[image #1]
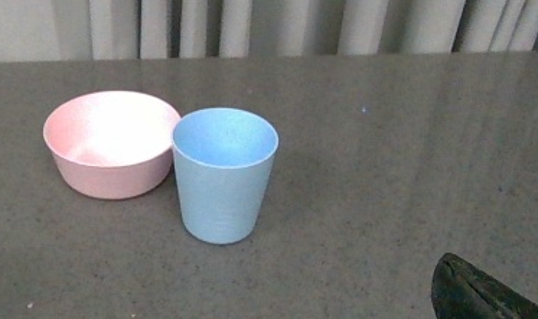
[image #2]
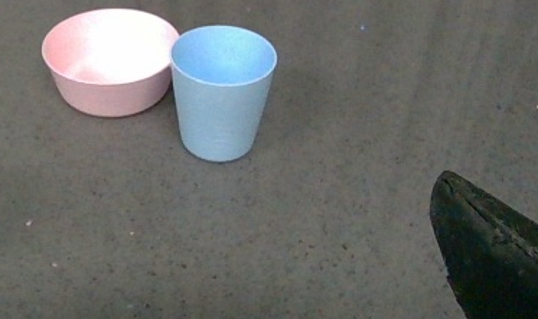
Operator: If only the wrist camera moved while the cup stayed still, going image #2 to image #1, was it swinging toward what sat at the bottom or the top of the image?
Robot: the top
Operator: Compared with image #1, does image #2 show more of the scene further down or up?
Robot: down
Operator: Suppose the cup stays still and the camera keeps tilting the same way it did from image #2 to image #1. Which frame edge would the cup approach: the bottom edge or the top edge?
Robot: the bottom edge
